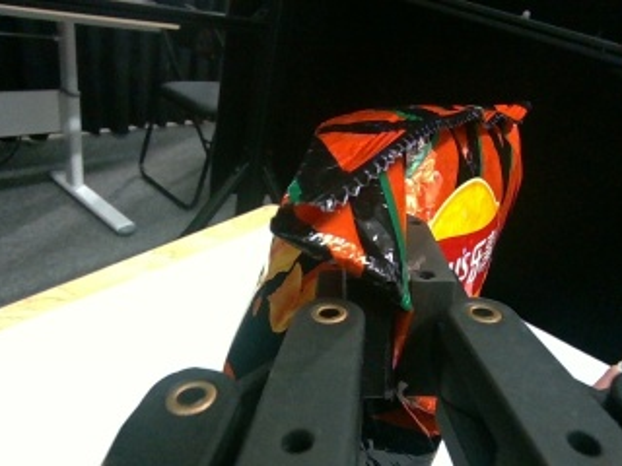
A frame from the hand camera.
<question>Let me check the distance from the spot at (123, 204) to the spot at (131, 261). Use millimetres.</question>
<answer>1351</answer>
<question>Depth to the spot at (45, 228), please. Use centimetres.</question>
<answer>152.2</answer>
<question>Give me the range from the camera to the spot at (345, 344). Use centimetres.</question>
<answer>6.6</answer>
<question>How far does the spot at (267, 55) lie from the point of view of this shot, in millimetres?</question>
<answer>1409</answer>
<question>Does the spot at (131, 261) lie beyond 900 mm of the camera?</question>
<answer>No.</answer>
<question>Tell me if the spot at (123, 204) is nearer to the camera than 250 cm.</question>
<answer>Yes.</answer>
